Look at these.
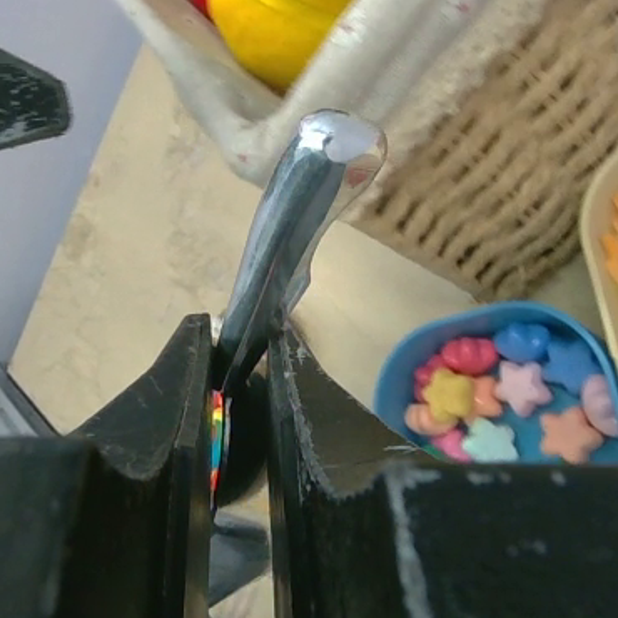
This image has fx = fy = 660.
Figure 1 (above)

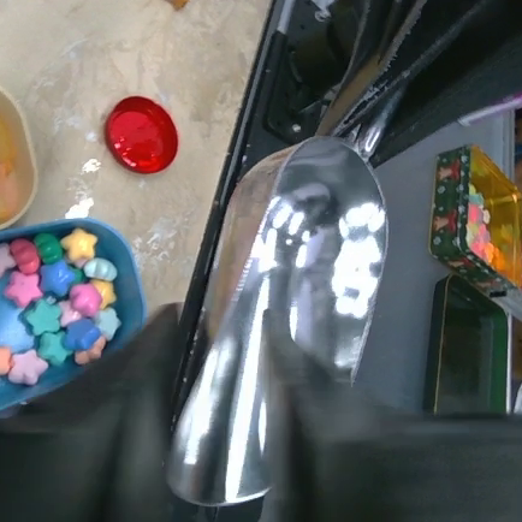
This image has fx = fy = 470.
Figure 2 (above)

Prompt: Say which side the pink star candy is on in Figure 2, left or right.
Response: left

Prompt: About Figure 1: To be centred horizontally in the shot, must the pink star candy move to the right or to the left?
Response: left

